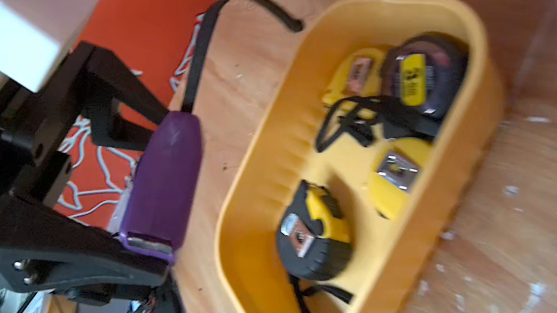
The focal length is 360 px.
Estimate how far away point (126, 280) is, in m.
0.171
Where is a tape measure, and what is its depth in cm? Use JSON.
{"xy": [313, 238], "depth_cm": 28.2}
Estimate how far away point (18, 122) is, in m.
0.160
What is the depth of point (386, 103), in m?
0.259
